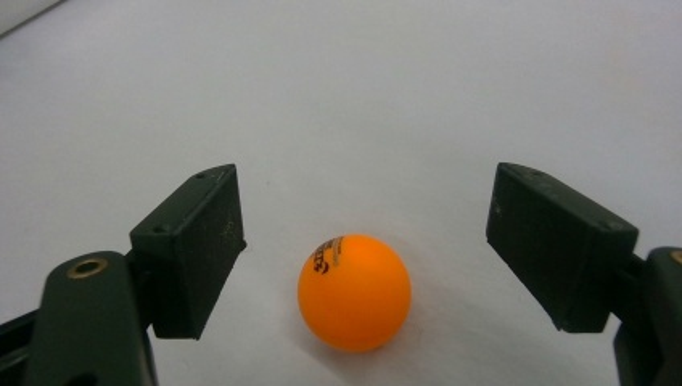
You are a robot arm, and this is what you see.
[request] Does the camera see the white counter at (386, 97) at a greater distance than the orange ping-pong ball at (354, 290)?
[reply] yes
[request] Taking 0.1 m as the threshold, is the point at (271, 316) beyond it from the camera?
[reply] yes
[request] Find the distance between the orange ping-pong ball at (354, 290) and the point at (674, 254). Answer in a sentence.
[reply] The 3D distance between the orange ping-pong ball at (354, 290) and the point at (674, 254) comes to 0.078 m.
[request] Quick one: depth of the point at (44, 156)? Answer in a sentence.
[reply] The distance between the camera and the point at (44, 156) comes out to 0.213 m.
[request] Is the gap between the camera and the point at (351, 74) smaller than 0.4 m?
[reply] yes
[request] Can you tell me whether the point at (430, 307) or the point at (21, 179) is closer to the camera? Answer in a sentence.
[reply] Measured from the camera, the closer of the point at (430, 307) and the point at (21, 179) is the point at (430, 307).
